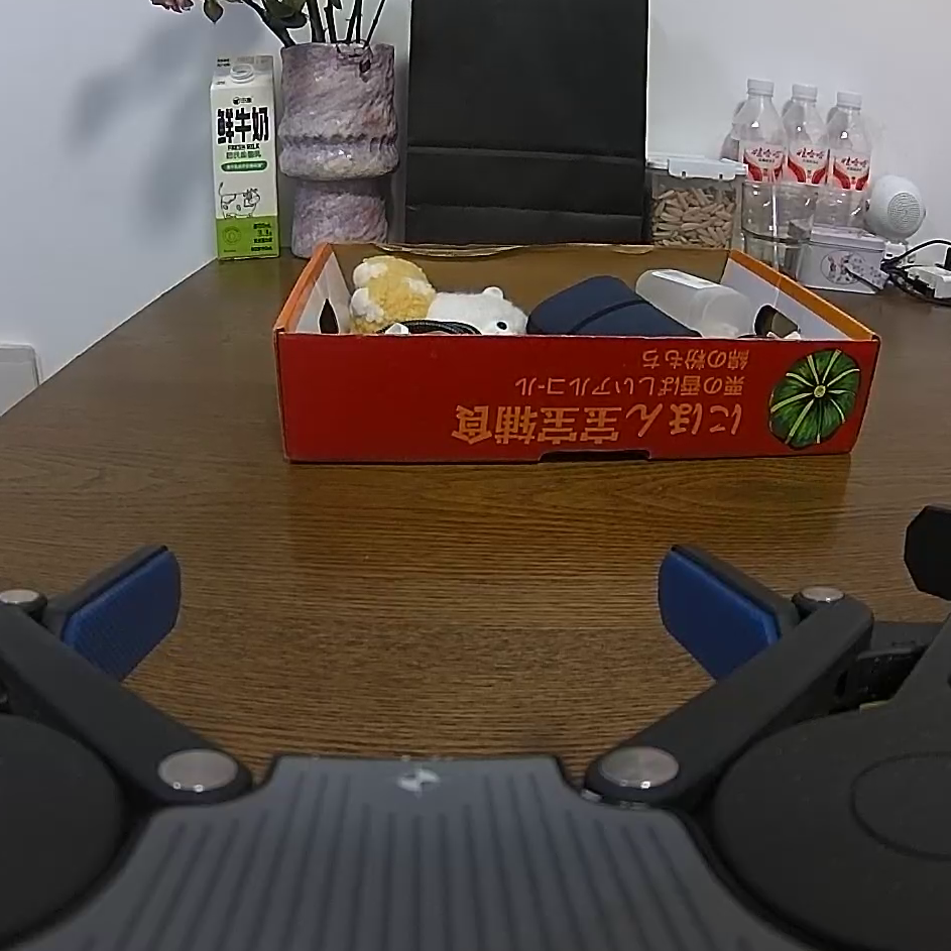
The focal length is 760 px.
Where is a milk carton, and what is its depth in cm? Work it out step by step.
Location: (243, 157)
Endpoints: (212, 160), (276, 157)
Size in pixels = sqrt((276 - 212)^2 + (160 - 157)^2) = 64 px
Actual size ≈ 7.4 cm
Depth = focal length * actual size / size in pixels = 760 * 7.4 / 64 = 87.9 cm
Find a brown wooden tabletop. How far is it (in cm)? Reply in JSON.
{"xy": [43, 496], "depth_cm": 35.5}
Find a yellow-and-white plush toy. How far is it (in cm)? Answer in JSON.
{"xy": [418, 300], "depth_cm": 49.6}
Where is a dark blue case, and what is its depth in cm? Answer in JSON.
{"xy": [593, 311], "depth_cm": 45.2}
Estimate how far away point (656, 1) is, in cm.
80.0
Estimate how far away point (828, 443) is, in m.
0.389
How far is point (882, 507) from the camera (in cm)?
33.8
